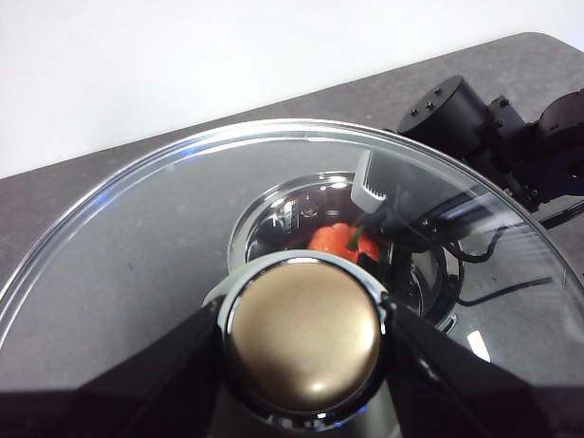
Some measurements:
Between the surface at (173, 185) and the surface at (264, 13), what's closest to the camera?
the surface at (173, 185)
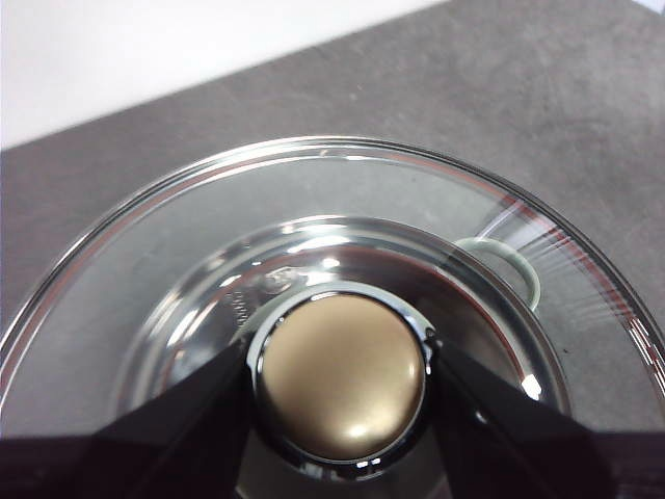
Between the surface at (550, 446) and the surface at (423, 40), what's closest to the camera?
the surface at (550, 446)
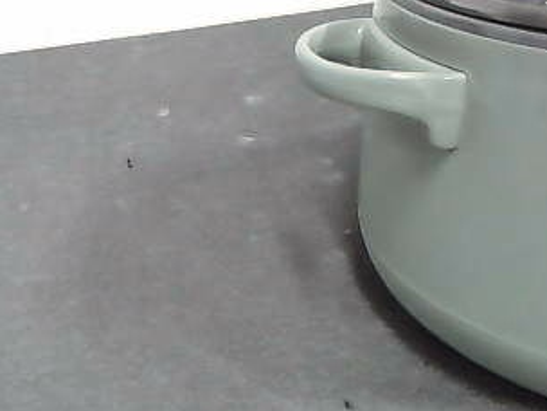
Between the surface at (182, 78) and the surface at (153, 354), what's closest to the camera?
the surface at (153, 354)
